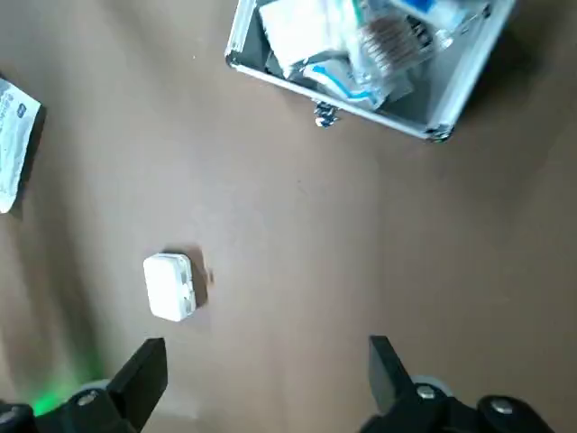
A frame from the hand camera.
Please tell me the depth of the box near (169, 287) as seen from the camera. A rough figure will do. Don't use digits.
fifty-eight centimetres
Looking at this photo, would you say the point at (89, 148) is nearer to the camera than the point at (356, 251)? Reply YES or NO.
NO
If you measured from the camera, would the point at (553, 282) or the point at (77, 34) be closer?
the point at (553, 282)
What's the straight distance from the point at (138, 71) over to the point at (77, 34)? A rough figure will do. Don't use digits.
thirteen centimetres
